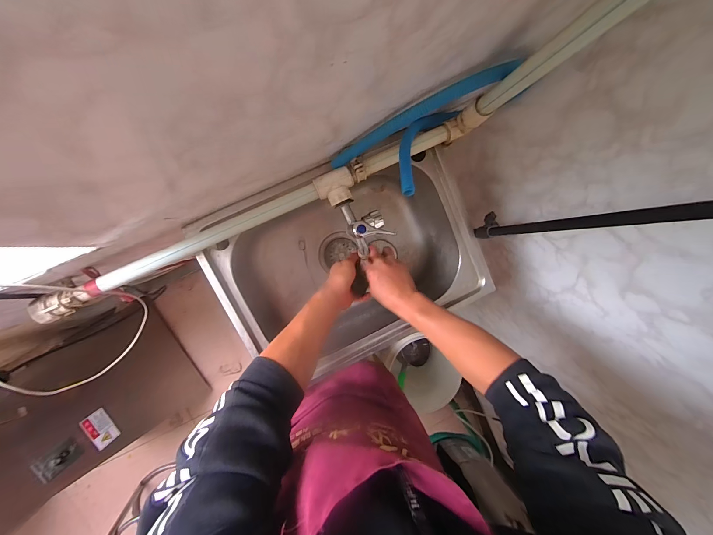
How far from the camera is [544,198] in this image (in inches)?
21.69

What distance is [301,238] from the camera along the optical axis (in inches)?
27.12

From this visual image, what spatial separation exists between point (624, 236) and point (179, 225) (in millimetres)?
668

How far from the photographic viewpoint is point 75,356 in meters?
0.940

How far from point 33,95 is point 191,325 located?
1.400m

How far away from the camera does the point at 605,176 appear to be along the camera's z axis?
0.422 m

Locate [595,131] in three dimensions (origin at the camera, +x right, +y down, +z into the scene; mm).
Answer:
(323, -184, 412)

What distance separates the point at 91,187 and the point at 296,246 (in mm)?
449

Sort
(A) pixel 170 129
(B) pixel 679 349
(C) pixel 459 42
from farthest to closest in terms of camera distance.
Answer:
(B) pixel 679 349, (C) pixel 459 42, (A) pixel 170 129

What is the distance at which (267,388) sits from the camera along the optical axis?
0.397 m

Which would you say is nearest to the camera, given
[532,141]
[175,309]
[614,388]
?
[532,141]

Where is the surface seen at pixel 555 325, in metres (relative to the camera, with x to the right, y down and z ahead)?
(0.435, 0.127, 0.666)

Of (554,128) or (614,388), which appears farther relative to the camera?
(614,388)

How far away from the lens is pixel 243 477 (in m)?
0.284

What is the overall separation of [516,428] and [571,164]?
1.277 feet

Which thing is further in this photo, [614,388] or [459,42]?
[614,388]

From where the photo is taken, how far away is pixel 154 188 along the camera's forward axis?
308 mm

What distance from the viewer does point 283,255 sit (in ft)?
2.263

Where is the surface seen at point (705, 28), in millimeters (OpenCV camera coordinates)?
(321, -219, 280)

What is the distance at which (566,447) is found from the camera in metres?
0.316

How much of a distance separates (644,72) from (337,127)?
1.132 feet

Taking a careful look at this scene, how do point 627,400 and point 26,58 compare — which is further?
point 627,400

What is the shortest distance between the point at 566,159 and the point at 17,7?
58.0cm
